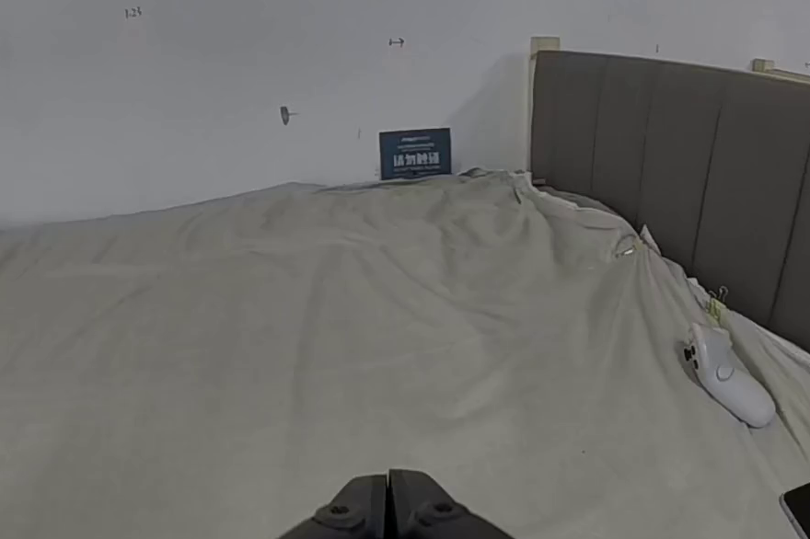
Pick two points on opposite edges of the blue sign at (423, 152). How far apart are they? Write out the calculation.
Physical size ≈ 17.3 cm
Edge pixels: (380, 156), (450, 151)
Size in pixels = √((450 − 380)² + (156 − 151)²) = 70 px
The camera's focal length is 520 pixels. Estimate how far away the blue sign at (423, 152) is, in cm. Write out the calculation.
Distance = focal length × physical size / size in pixels = 520 × 17.3 / 70 = 128.5 cm
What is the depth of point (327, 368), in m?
0.539
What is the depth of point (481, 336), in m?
0.573
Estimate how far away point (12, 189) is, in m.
1.091
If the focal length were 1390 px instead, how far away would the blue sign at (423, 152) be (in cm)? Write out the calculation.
Distance = focal length × physical size / size in pixels = 1390 × 17.3 / 70 = 343.5 cm
